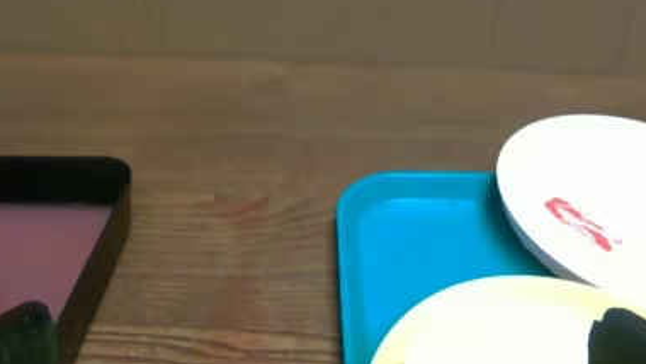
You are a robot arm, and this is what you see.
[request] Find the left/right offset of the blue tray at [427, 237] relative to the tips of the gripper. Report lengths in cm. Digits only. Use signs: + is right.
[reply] 6.7
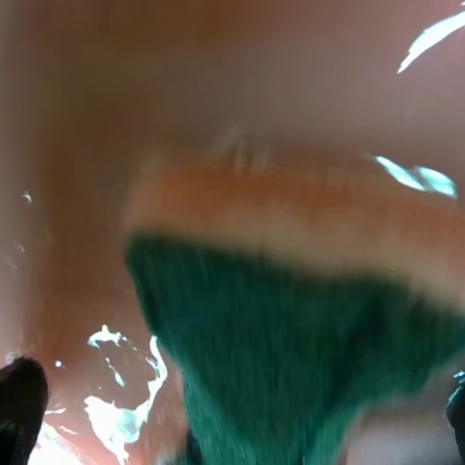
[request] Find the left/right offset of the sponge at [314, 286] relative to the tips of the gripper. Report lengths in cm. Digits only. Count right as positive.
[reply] 1.2
